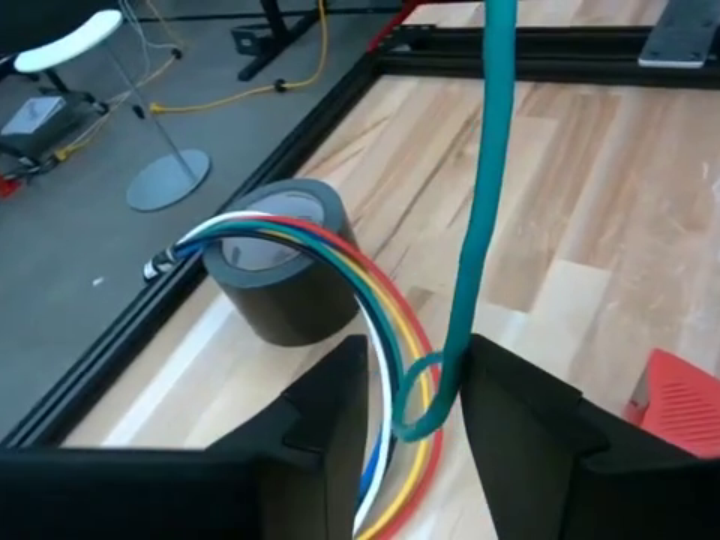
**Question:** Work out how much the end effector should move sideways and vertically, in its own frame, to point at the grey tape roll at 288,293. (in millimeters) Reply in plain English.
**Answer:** Shift 57 mm to the left and 65 mm down.

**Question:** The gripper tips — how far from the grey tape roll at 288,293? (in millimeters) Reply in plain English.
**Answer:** It's 216 mm.

